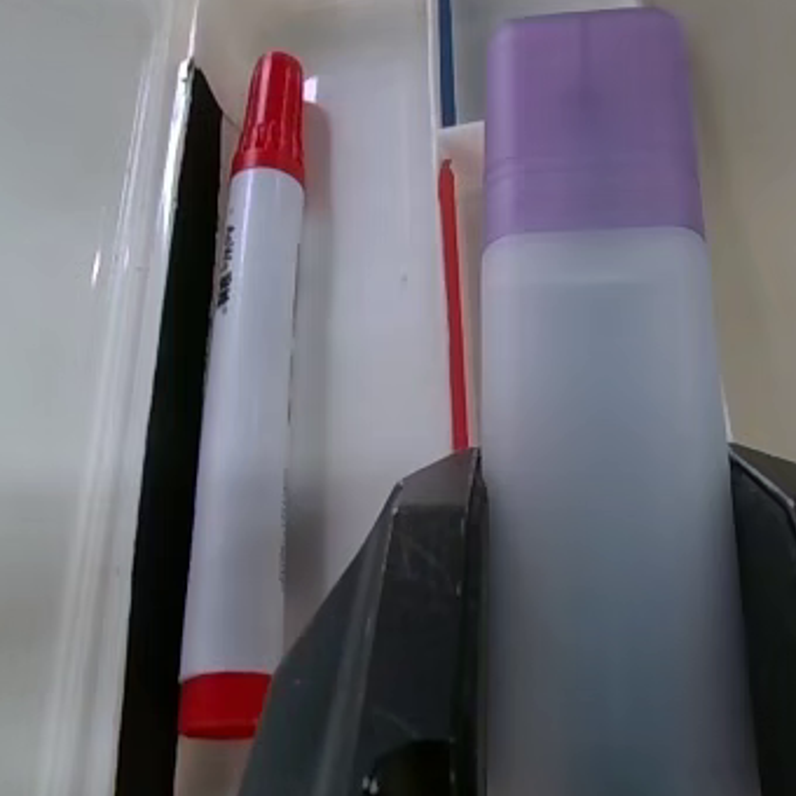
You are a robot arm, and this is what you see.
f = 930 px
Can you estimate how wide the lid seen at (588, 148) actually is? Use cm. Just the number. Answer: 2.4
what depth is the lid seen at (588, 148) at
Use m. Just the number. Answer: 0.104
